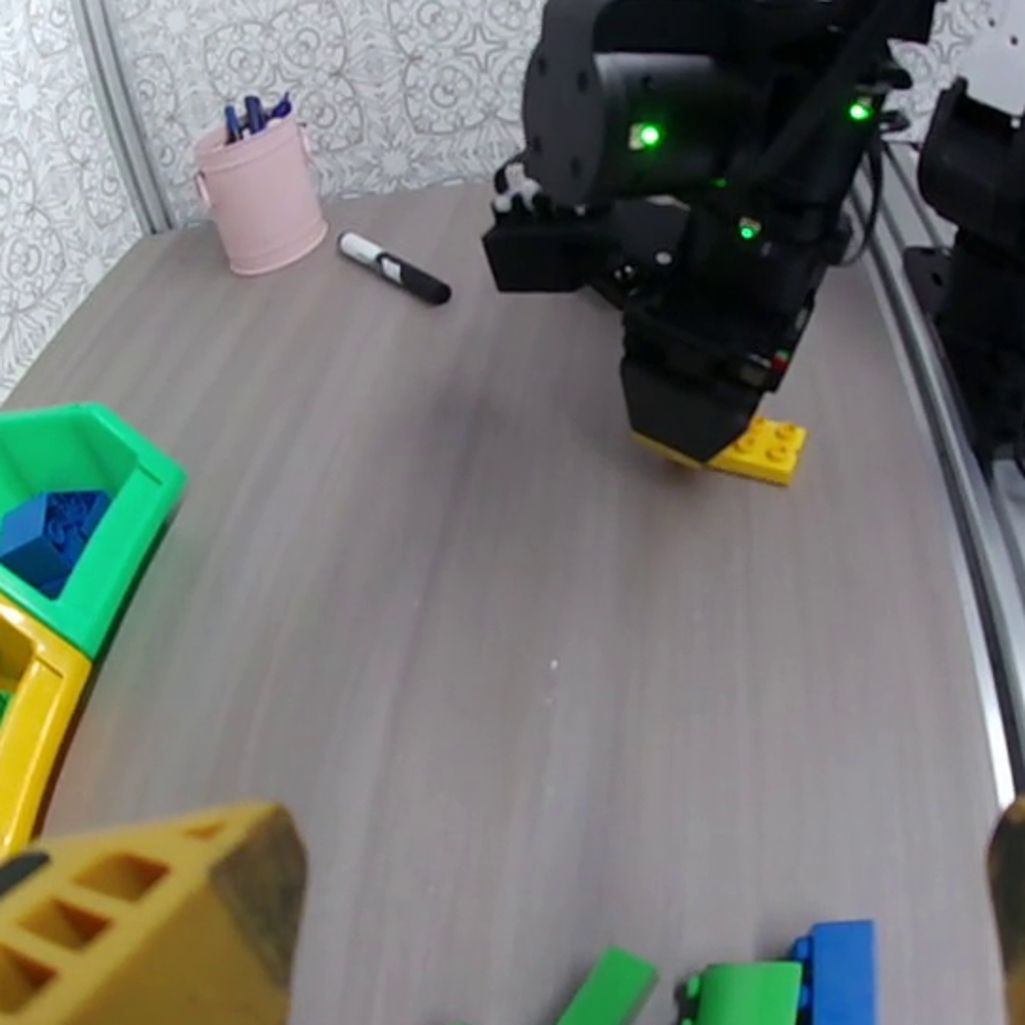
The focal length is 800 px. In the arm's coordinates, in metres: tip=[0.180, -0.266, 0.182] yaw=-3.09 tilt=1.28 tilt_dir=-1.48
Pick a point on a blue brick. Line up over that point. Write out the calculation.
Blue brick: pixel (835, 993)
Going straight down, the gripper lands at: (685, 1008)
Offset right in the picture ~ 0.045 m
Offset up in the picture ~ -0.002 m
Picture right, in the arm's axes = (cos(yaw), sin(yaw)) = (cos(-3.09), sin(-3.09)) = (-0.999, -0.052)
Picture up, in the arm's axes = (-sin(yaw), cos(yaw)) = (0.052, -0.999)
Move = offset right * picture right + offset up * picture up = 0.045 * (-0.999, -0.052) + (-0.002) * (0.052, -0.999) = (-0.045, 0.000) m
Target = tip + move = (0.180, -0.266) + (-0.045, 0.000) = (0.135, -0.266) m
Distance to move = sqrt((-0.045)**2 + 0.000**2) = 0.045 m
Lined up before moving (within 0.02 m)? 0.045 >= 0.02, so no
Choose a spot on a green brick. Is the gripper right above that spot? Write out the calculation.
Green brick: pixel (740, 1008)
Going straight down, the gripper lands at: (685, 1008)
Offset right in the picture ~ 0.017 m
Offset up in the picture ~ -0.004 m
Picture right, in the arm's axes = (cos(yaw), sin(yaw)) = (cos(-3.09), sin(-3.09)) = (-0.999, -0.052)
Picture up, in the arm's axes = (-sin(yaw), cos(yaw)) = (0.052, -0.999)
Move = offset right * picture right + offset up * picture up = 0.017 * (-0.999, -0.052) + (-0.004) * (0.052, -0.999) = (-0.017, 0.003) m
Target = tip + move = (0.180, -0.266) + (-0.017, 0.003) = (0.163, -0.263) m
Distance to move = sqrt((-0.017)**2 + 0.003**2) = 0.017 m
Lined up (within 0.02 m)? 0.017 < 0.02, so yes
